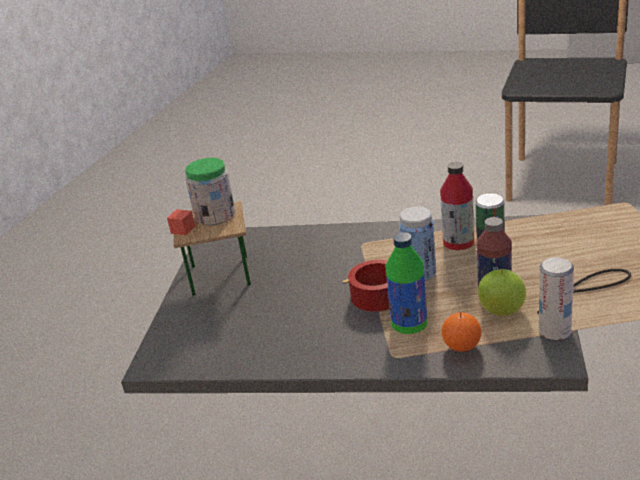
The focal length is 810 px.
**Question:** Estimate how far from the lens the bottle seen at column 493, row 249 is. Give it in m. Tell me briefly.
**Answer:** Maybe 1.41 m.

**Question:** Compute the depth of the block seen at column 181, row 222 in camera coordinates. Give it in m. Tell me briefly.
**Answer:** Roughly 1.53 m from the viewpoint.

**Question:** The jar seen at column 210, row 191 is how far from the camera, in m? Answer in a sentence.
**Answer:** The jar seen at column 210, row 191 sits about 1.52 m away.

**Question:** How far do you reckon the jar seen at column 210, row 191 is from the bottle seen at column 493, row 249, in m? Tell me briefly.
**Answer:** Best guess: 0.53 m.

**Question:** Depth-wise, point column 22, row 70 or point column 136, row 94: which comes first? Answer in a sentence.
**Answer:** Pretty sure it's point column 22, row 70.

